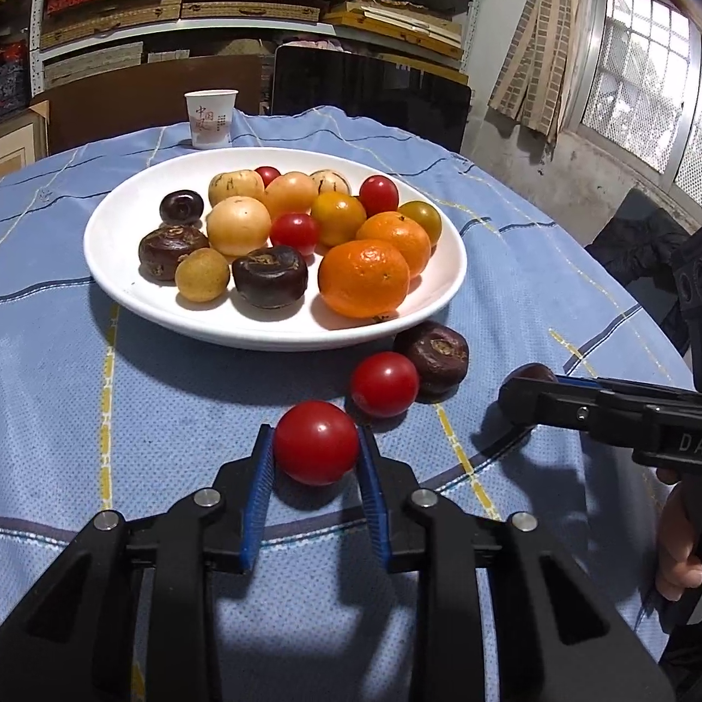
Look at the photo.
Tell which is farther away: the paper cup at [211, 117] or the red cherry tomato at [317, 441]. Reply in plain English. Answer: Comparing the paper cup at [211, 117] with the red cherry tomato at [317, 441], the object at greater depth is the paper cup.
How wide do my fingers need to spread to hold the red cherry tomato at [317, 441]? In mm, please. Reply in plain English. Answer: The real-world width of the red cherry tomato at [317, 441] is close to 28 mm.
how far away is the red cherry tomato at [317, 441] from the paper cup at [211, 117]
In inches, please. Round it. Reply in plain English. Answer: The estimated distance from the red cherry tomato at [317, 441] to the paper cup at [211, 117] is 17 in.
